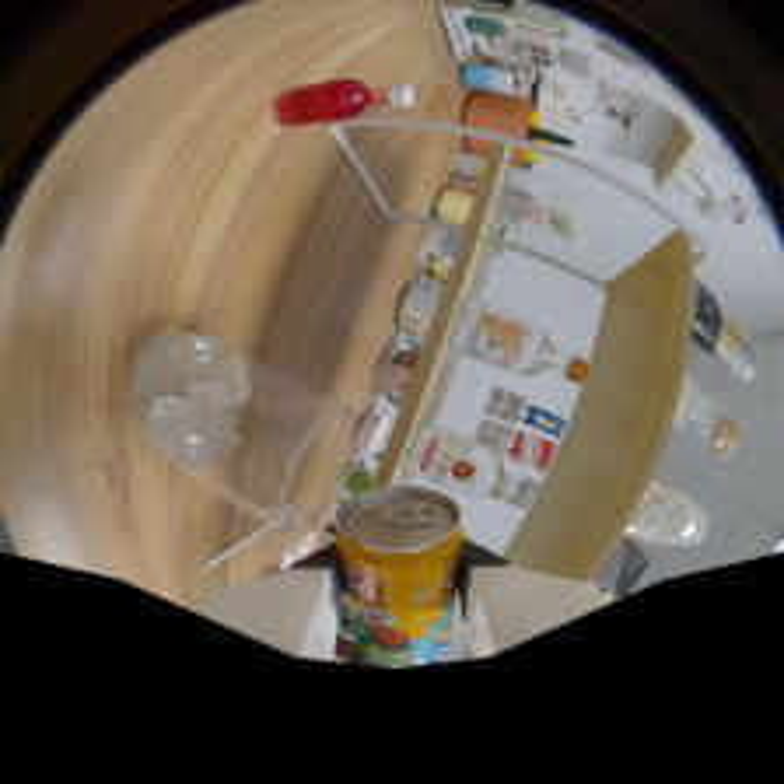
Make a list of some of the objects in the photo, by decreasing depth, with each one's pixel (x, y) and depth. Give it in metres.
- yellow jar: [453, 208]; 0.539 m
- wooden shelf: [621, 421]; 0.202 m
- white bottle: [439, 456]; 0.193 m
- clear liquor bottle: [509, 341]; 0.178 m
- clear glass with ice: [257, 435]; 0.105 m

